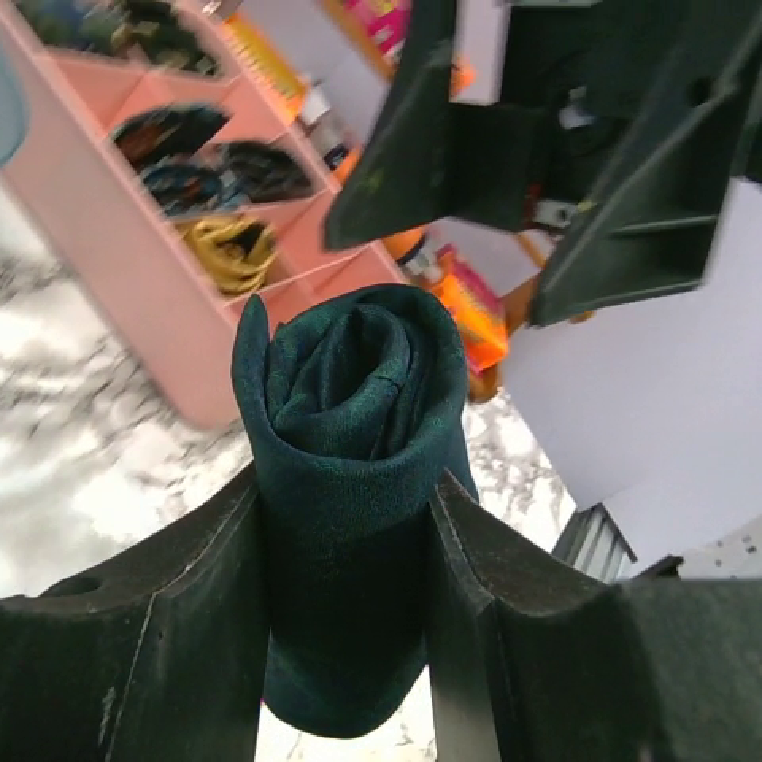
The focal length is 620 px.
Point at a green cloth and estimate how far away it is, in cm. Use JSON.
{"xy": [359, 429], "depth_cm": 11.7}
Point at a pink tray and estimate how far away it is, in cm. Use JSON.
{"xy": [80, 191], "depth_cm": 34.5}
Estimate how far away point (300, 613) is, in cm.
12.0
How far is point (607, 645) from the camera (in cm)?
3.3
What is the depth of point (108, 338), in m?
0.374
